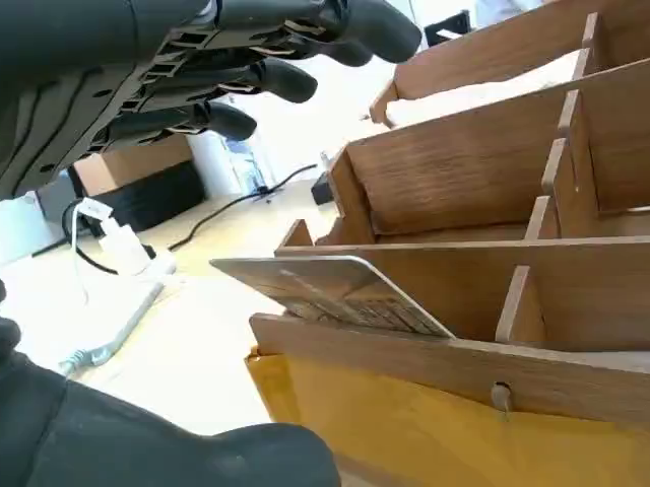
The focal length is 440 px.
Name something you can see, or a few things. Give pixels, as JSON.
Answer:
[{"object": "card", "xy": [328, 291]}]

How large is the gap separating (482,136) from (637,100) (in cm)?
5.8

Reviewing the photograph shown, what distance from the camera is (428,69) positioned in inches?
10.84

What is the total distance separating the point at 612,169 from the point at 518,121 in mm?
43

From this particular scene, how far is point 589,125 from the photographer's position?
0.18 metres

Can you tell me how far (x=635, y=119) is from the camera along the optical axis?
0.18m

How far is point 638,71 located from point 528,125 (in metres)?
0.04

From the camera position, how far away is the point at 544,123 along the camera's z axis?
0.19 meters

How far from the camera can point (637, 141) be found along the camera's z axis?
180mm

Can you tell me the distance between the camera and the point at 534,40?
240 mm

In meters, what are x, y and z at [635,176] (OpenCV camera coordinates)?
(0.127, -0.028, 0.187)

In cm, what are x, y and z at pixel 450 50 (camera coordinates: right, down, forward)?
(7.3, -11.4, 26.3)

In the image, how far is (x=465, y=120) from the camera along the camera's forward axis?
0.682ft

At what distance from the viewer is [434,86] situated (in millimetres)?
277
